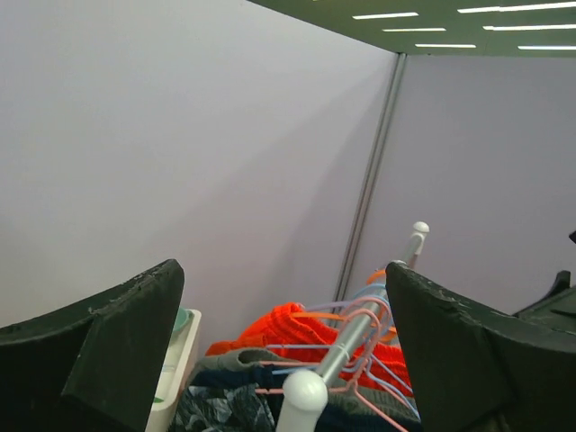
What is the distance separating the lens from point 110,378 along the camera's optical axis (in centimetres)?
8.7

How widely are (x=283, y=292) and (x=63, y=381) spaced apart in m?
1.025

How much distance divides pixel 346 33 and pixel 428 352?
89.8 centimetres

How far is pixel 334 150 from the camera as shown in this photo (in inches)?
38.35

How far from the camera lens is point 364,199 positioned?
1117mm

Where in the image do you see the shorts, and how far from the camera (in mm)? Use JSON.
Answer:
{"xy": [216, 409], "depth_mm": 433}

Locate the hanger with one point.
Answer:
[355,386]

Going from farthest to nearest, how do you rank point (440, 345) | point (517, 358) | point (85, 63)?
point (85, 63) > point (440, 345) > point (517, 358)

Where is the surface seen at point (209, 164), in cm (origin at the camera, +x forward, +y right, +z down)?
(76.9, -17.5, -12.1)

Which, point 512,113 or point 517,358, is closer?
point 517,358

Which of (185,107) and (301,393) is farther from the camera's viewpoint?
(185,107)

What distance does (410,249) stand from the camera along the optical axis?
63.7 centimetres

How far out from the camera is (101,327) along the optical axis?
0.268 ft

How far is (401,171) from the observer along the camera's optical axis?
3.372 feet

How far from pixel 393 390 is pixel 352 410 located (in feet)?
0.250

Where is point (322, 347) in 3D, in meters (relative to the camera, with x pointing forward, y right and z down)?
(0.498, 0.047, 0.183)

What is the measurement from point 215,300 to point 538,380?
922mm

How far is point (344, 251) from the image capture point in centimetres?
117.7

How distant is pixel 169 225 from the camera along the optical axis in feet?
2.521
